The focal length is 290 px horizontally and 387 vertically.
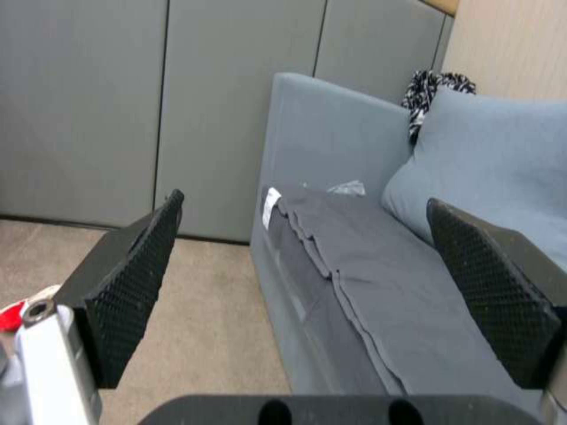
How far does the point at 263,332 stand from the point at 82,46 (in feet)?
2.894

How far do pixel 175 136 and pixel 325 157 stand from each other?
551mm

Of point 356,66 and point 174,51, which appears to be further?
point 356,66

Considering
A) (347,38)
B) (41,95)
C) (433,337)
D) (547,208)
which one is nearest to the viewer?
(433,337)

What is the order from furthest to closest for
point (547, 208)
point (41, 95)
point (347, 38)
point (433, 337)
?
1. point (347, 38)
2. point (41, 95)
3. point (547, 208)
4. point (433, 337)

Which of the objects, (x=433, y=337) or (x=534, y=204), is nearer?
(x=433, y=337)

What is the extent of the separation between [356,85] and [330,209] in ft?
1.976

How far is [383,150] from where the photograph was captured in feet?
3.619

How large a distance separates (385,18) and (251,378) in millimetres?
1126

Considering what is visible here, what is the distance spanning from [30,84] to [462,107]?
4.404 feet

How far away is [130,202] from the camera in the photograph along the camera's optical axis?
1.068m

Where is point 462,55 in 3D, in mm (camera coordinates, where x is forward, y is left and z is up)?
(1199, -739, 499)

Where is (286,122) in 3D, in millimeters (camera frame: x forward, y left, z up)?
(983, -5, 233)

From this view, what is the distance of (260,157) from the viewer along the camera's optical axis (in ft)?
3.818

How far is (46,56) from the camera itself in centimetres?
89.0

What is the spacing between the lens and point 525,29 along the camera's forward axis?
0.973 meters

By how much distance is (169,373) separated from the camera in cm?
64.4

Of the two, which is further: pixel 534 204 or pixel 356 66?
pixel 356 66

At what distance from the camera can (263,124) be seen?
1135 mm

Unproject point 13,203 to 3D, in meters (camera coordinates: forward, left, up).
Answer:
(0.956, 0.910, 0.026)

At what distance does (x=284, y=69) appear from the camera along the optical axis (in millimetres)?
1114

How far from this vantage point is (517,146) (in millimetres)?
682

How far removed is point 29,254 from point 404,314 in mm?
1030
